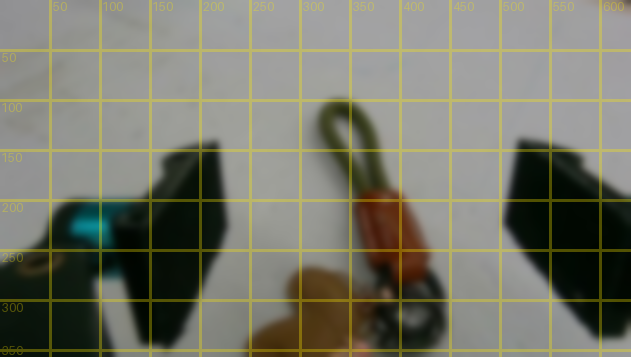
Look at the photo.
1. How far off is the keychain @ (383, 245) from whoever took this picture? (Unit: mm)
Its depth is about 147 mm.
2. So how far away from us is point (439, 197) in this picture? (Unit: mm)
Approximately 179 mm.
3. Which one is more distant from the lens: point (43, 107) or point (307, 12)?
I'd go with point (307, 12).
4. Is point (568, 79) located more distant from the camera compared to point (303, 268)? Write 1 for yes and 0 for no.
1
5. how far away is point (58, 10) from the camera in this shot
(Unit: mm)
The camera is 274 mm from point (58, 10).
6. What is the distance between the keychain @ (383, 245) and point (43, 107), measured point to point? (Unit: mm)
Around 184 mm, point to point.
